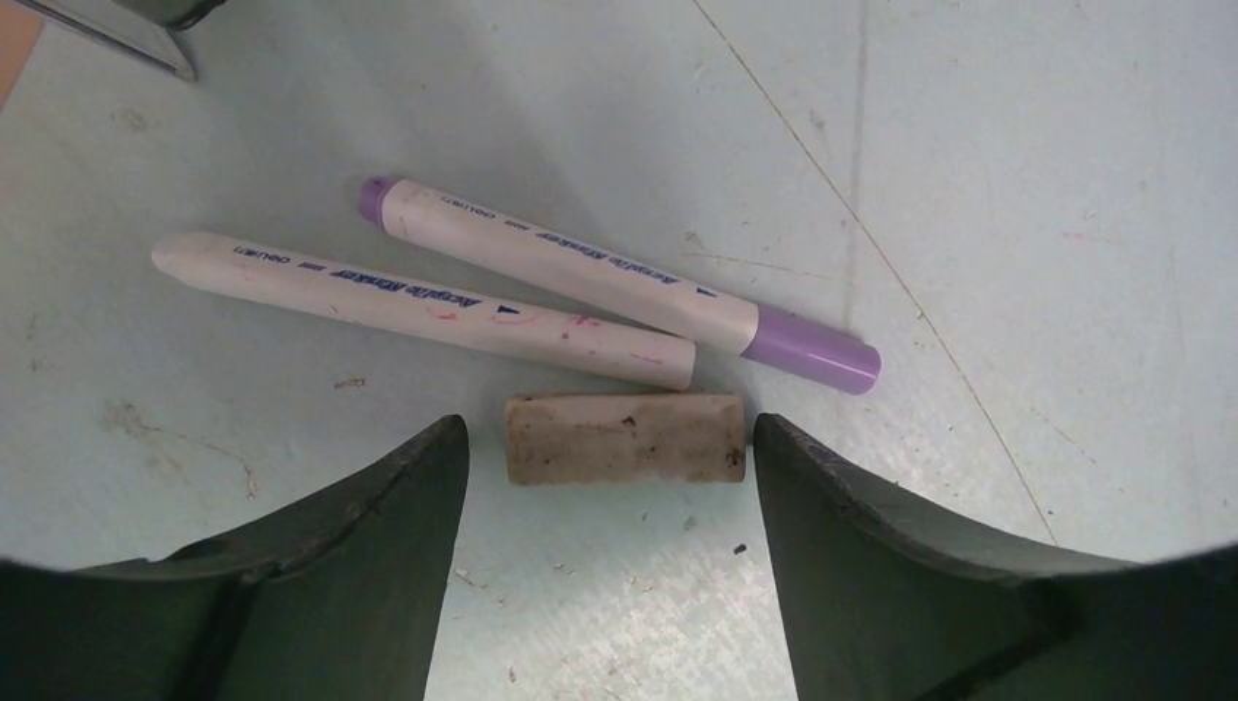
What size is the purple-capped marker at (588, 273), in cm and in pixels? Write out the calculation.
Physical span ≈ 12.3 cm
Edges: (361, 194), (877, 374)
Span in pixels = √((877 − 361)² + (374 − 194)²) = 546 px
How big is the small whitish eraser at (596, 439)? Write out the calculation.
Physical span ≈ 5.4 cm
Edges: (507, 441), (745, 437)
Span in pixels = √((745 − 507)² + (441 − 437)²) = 238 px
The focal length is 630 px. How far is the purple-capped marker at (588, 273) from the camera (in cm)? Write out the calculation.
Distance from the camera = focal length × physical span / span in pixels = 630 × 12.3 / 546 = 14.2 cm
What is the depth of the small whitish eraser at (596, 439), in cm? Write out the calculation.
Distance from the camera = focal length × physical span / span in pixels = 630 × 5.4 / 238 = 14.3 cm
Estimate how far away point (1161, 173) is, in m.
0.146
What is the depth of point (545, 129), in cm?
14.4
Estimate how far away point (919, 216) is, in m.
0.147
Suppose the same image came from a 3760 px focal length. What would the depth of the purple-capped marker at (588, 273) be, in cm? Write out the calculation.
Distance from the camera = focal length × physical span / span in pixels = 3760 × 12.3 / 546 = 84.7 cm
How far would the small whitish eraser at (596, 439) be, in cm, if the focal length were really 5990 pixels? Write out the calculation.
Distance from the camera = focal length × physical span / span in pixels = 5990 × 5.4 / 238 = 135.9 cm
